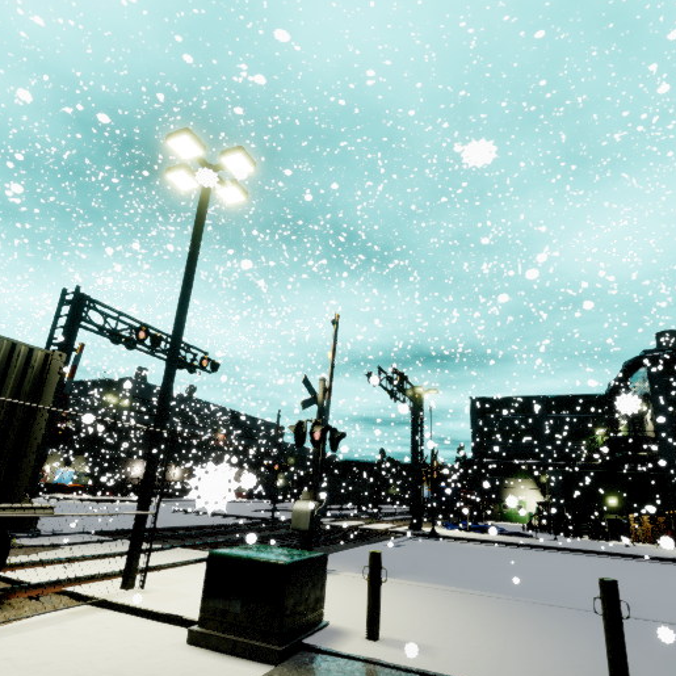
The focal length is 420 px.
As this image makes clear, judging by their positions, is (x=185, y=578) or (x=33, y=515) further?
(x=185, y=578)

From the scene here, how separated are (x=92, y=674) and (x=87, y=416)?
3.51 m

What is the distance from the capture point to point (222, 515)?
30.0m

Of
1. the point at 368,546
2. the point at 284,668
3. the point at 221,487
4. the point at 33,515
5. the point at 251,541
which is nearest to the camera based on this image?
the point at 221,487

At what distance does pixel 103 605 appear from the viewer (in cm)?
704

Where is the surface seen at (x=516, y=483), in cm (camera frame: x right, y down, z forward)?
(2138, 1759, 4911)

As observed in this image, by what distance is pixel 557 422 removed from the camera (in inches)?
1962

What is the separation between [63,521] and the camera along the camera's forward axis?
819 inches

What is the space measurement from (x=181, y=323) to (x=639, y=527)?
36.0m

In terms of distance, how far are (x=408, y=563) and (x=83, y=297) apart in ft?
53.0

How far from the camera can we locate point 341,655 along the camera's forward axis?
531 centimetres

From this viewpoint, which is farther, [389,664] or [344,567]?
[344,567]

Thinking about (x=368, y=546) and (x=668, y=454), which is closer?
(x=368, y=546)

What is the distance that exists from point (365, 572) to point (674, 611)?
7850 millimetres

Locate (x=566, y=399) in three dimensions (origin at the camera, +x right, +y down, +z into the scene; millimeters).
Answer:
(27729, 7669, 50191)

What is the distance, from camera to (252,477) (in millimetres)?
3032

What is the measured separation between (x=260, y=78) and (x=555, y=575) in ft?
54.9

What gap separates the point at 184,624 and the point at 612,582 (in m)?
6.07

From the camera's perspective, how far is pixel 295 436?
36.6 ft

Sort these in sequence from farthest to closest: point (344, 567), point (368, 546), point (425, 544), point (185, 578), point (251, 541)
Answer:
point (425, 544)
point (368, 546)
point (344, 567)
point (185, 578)
point (251, 541)

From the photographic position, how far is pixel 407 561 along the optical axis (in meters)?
15.2

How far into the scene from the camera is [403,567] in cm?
1369

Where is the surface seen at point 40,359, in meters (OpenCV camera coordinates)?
(-5.31, 0.41, 7.57)
